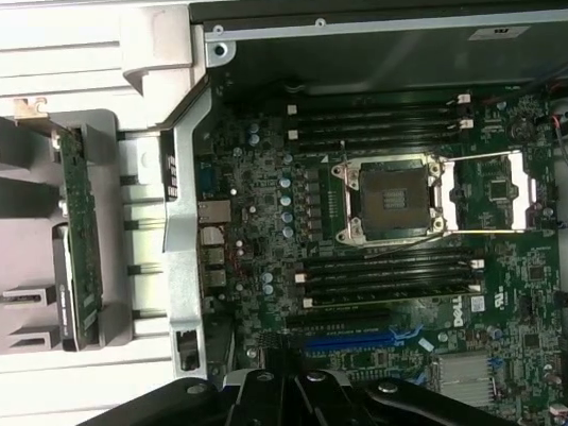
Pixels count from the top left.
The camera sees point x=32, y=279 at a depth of 35 cm.
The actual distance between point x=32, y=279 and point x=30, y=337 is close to 5 cm.
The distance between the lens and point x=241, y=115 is 35 cm.
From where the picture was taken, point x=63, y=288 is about 28 cm away.
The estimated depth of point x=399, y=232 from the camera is 36 cm.
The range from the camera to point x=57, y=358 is 36 cm.
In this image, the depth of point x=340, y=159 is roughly 35 cm.
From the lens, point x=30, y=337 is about 33 cm away.
